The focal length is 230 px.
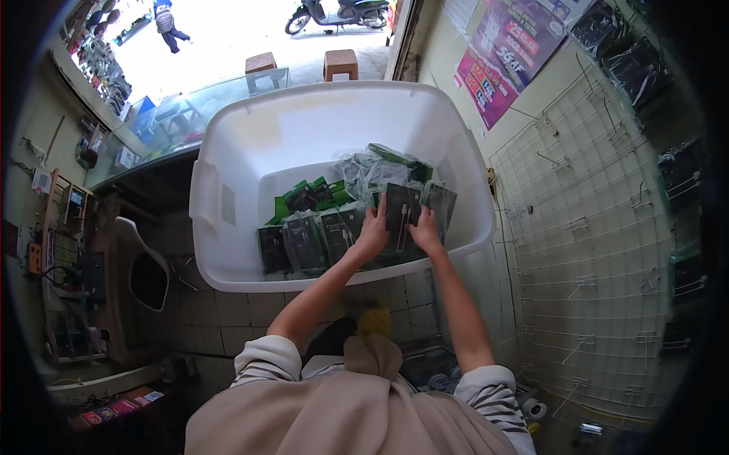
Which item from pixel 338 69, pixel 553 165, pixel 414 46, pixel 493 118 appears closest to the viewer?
pixel 553 165

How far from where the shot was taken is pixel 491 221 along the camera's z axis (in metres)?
0.505

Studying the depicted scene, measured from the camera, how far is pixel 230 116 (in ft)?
1.798

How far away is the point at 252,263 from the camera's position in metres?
0.690

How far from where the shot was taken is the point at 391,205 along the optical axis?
538 mm

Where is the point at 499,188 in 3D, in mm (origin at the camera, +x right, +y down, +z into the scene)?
(567, -127, 834)

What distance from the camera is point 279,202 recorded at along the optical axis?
0.835 meters

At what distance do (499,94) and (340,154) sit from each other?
27.09 inches

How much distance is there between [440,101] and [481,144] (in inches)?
17.88

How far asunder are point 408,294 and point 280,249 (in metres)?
1.230

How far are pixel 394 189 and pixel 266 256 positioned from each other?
0.458 metres

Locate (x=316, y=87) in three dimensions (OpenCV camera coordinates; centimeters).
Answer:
(-12.4, -36.0, 55.8)

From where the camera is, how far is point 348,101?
0.628m

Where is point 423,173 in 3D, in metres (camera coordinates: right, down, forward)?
(0.216, -0.160, 0.786)

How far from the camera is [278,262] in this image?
0.739m

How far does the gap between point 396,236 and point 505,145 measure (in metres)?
0.604

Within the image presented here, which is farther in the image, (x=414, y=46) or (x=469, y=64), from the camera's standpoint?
(x=414, y=46)

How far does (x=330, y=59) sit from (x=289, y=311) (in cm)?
209.7

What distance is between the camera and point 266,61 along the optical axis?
1.668m

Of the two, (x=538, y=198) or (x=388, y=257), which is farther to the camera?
(x=538, y=198)

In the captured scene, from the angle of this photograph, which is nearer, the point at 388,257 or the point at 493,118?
the point at 388,257

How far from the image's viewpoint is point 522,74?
21.50 inches

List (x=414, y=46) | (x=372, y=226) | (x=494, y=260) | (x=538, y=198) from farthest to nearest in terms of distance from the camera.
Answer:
1. (x=414, y=46)
2. (x=494, y=260)
3. (x=538, y=198)
4. (x=372, y=226)
